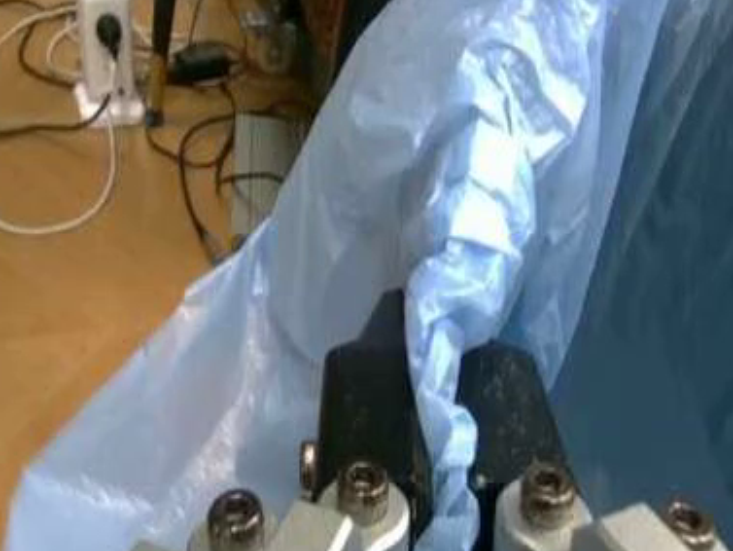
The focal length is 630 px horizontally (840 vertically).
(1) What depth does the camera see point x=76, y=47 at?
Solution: 113.9 centimetres
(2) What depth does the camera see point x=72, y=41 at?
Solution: 114.9 centimetres
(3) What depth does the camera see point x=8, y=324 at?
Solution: 72.4 centimetres
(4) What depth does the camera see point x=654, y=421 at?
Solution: 21.9 centimetres
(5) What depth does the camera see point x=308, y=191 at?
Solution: 14.1 centimetres
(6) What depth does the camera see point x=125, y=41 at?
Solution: 97.8 centimetres
